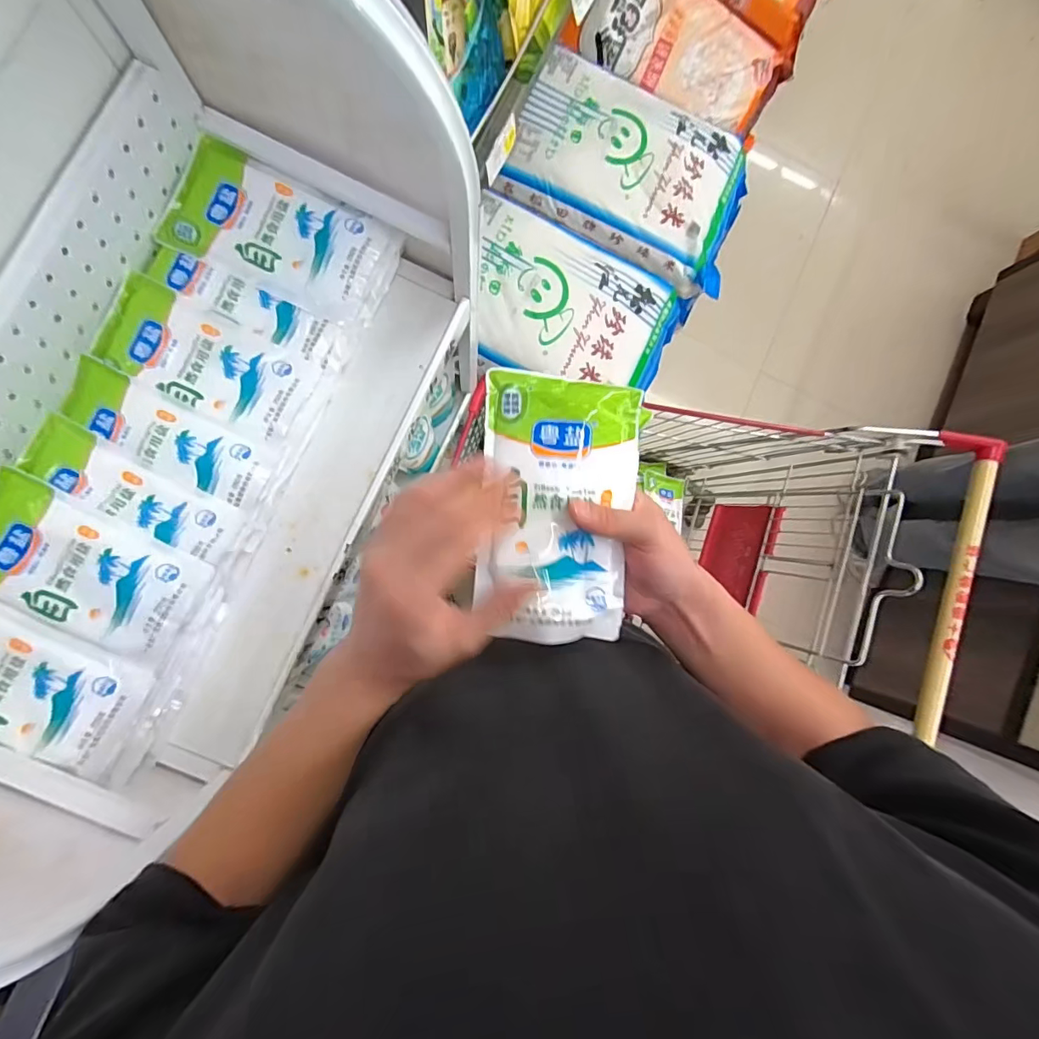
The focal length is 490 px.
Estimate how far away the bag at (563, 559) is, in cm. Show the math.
Edges: (564, 380), (547, 646)
Actual span ≈ 19.3 cm
Apparent span = sqrt((564 - 547)^2 + (646 - 380)^2) = 267 px
Depth = focal length * actual span / apparent span = 490 * 19.3 / 267 = 35.4 cm
